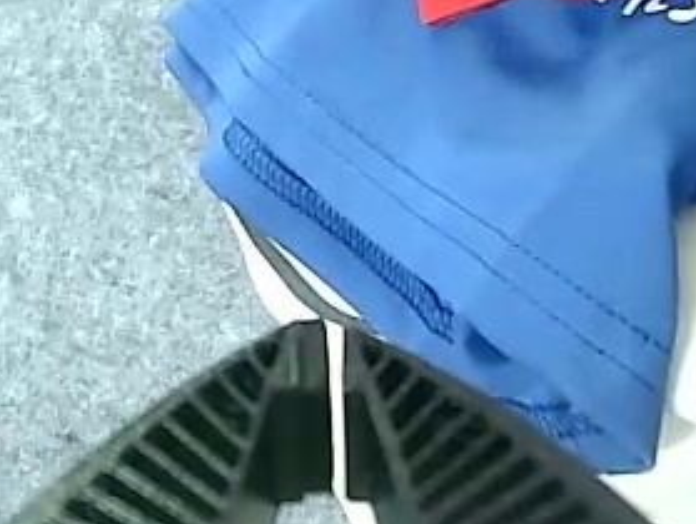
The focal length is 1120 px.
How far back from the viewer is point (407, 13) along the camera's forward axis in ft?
0.89

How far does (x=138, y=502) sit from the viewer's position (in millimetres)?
100

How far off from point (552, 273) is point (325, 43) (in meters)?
0.10

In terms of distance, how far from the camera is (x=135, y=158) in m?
0.36

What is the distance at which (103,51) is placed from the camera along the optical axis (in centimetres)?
37.3

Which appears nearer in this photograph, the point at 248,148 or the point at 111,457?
the point at 111,457

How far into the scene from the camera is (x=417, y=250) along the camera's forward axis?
0.782 feet

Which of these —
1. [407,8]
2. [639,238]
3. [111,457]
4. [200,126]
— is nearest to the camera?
[111,457]

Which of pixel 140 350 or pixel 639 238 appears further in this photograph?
pixel 140 350

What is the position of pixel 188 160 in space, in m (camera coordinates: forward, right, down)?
(0.354, -0.050, -0.032)

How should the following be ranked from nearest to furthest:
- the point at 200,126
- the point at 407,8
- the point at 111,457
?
1. the point at 111,457
2. the point at 407,8
3. the point at 200,126

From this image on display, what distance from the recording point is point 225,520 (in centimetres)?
9.8

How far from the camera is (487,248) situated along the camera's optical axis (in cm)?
21.8

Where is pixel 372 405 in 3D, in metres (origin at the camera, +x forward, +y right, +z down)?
(0.116, 0.003, 0.014)

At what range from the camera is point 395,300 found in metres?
0.27

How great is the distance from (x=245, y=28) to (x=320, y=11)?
0.153 ft

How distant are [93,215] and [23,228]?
0.095ft

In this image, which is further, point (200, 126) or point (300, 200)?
point (200, 126)

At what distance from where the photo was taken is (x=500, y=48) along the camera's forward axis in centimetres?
25.6

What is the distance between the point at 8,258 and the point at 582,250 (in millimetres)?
238

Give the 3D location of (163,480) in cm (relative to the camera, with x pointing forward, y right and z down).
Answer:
(10.4, -1.6, 1.9)

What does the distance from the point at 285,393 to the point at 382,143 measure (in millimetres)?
151

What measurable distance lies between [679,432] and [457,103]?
0.09m
